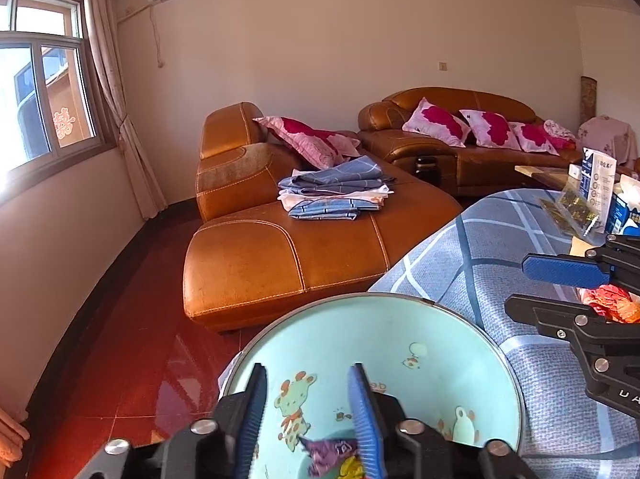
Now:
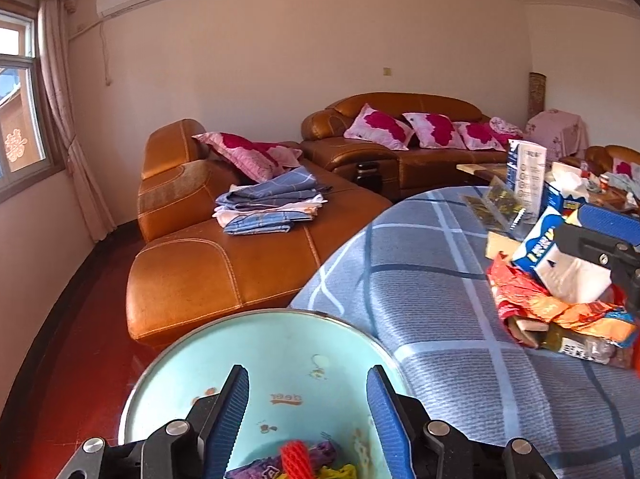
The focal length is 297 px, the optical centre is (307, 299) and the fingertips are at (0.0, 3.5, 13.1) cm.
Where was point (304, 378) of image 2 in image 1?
[397, 366]
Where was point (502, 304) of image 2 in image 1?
[591, 305]
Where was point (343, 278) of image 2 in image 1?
[434, 269]
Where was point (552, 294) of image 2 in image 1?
[633, 300]
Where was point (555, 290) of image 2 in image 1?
[636, 297]
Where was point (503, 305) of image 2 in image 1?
[593, 306]
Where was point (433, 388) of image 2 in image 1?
[540, 379]
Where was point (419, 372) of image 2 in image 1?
[527, 363]
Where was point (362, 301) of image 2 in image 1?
[465, 292]
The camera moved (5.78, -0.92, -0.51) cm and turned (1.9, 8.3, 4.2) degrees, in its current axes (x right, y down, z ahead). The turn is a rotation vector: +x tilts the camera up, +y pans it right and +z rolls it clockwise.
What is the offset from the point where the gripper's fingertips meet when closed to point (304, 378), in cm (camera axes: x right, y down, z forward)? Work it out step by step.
Match in image 1: (397, 366)
Lens distortion: too large to triangulate
Depth by eye ≈ 31.1 cm
Right of the camera ≈ -0.3 cm
Down from the camera ≈ 8.5 cm
From the fingertips = (right, down, depth) − fingertips = (-0.3, 8.5, 31.1) − (0.0, 3.5, 13.1) = (-0.3, 5.0, 18.0) cm
Would the fingertips close on that exact spot? no
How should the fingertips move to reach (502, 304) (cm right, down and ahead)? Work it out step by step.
Match in image 1: (591, 305)
Lens distortion: too large to triangulate
Depth by eye ≈ 19.7 cm
Right of the camera ≈ 15.4 cm
Down from the camera ≈ 0.4 cm
From the fingertips = (right, down, depth) − fingertips = (15.4, 0.4, 19.7) − (0.0, 3.5, 13.1) = (15.4, -3.1, 6.6) cm
Would the fingertips close on that exact spot? no
